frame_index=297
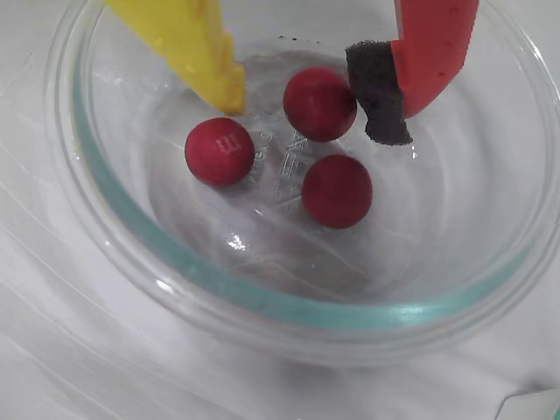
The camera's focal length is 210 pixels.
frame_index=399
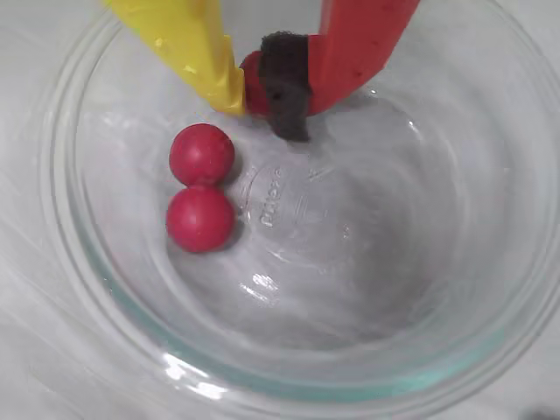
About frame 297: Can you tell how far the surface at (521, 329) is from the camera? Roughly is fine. 5 in
